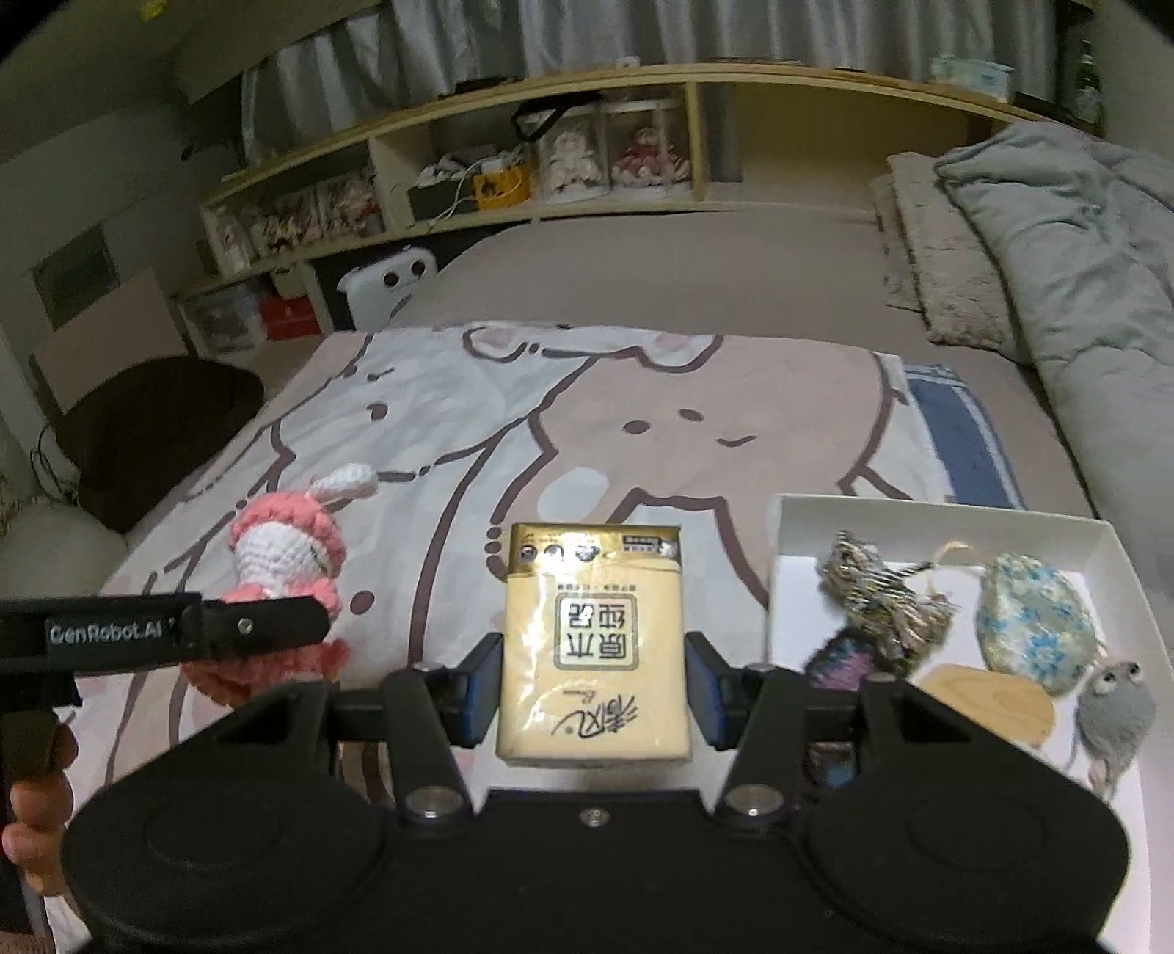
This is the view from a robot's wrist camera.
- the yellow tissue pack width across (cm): 4.4
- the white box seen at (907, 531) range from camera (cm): 31.3
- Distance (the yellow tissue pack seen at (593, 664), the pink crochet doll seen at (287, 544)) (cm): 13.6
